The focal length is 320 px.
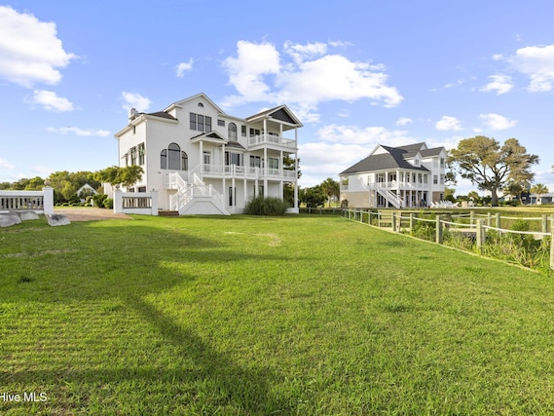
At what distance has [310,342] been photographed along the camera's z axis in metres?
3.20

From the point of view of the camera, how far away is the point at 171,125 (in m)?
25.4

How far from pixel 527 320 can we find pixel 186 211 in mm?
19573

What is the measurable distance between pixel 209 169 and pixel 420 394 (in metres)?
24.6

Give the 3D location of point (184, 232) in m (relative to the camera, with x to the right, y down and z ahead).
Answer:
(-3.20, 0.84, 10.97)

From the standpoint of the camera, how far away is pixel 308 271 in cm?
578

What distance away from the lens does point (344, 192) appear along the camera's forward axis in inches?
1769

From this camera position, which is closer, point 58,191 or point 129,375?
point 129,375

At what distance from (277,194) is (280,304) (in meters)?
28.1

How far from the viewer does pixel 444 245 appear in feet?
32.8

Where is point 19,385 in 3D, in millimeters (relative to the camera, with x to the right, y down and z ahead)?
(-1984, 1366, 2421)

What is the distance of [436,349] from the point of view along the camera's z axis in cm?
315

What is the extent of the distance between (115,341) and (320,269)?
3.76m

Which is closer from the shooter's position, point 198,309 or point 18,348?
point 18,348

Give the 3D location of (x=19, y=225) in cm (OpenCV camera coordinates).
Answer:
(-910, 62, 1110)

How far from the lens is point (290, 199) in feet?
116

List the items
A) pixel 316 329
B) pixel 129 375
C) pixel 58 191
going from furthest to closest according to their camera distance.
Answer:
pixel 58 191, pixel 316 329, pixel 129 375

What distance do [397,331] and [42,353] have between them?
136 inches

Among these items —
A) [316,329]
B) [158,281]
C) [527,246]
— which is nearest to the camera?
[316,329]

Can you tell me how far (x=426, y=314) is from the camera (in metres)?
3.98

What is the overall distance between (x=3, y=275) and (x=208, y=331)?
12.7ft

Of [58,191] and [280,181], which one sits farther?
[58,191]

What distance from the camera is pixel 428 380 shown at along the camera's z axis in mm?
2685
